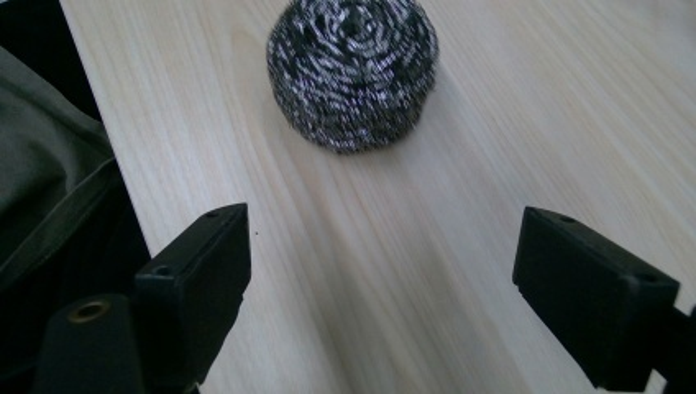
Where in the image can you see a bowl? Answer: I can't answer that: there isn't a bowl in the photo.
How far off is the surface at <261, 122> from whoever took this picture? Reply in plain English. Answer: Depth: 15.2 cm.
From this vantage point, how far off is the round steel-wool scrubber? Reply in plain English. Answer: 11.7 cm or so.
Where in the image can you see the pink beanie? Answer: This photo doesn't show any pink beanie.
